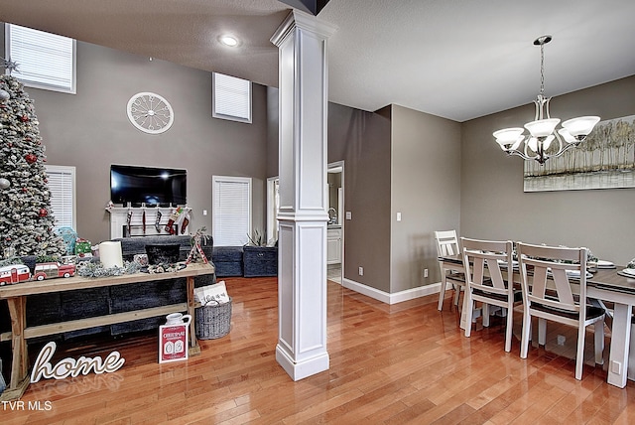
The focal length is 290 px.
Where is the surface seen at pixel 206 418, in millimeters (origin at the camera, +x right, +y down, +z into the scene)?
(-663, 1234, 1738)

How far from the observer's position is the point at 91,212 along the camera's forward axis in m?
6.04

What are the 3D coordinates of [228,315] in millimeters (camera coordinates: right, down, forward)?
(-882, 1020, 2879)

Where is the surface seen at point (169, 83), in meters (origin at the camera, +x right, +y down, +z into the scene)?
(-3.45, -2.98, 6.73)

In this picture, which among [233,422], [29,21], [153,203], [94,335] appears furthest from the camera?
[153,203]

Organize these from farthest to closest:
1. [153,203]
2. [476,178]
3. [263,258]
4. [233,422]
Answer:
1. [153,203]
2. [263,258]
3. [476,178]
4. [233,422]

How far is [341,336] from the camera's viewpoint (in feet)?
9.46

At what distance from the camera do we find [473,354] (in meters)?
2.55

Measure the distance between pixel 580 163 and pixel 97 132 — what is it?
8178mm

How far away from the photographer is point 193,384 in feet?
6.79

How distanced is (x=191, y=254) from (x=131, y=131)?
16.8 feet

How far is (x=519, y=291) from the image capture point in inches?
109

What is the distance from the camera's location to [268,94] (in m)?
7.84

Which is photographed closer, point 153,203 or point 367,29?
point 367,29

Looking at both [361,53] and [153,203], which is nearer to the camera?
[361,53]

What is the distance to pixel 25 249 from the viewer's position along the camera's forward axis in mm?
3215

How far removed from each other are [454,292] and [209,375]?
10.8ft

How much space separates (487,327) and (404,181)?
1969 mm

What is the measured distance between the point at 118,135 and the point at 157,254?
518 cm

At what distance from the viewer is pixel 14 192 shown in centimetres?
317

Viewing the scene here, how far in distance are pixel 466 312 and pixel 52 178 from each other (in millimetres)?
7458

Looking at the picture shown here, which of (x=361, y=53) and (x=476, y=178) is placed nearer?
(x=361, y=53)

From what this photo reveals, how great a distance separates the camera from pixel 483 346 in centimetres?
270
